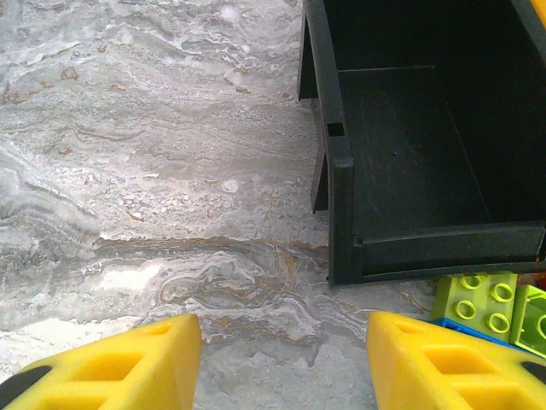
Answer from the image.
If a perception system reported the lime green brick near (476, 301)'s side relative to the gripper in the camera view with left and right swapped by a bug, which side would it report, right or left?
Left.
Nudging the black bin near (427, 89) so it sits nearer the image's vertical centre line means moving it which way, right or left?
Left.
